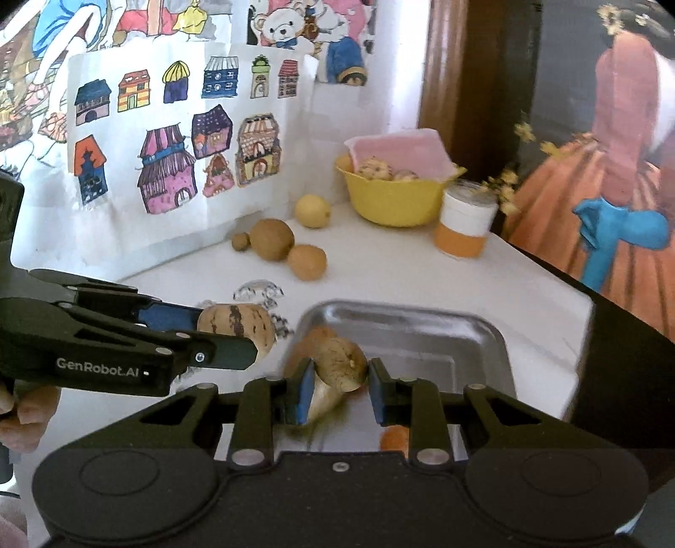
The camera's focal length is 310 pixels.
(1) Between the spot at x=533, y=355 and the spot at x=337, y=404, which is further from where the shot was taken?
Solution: the spot at x=533, y=355
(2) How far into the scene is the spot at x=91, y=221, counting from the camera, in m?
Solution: 0.285 m
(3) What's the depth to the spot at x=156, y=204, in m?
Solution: 0.340 m
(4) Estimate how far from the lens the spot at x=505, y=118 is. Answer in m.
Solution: 0.589 m
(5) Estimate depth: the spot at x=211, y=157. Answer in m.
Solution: 0.360 m
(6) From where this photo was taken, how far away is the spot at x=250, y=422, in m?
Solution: 0.069 m
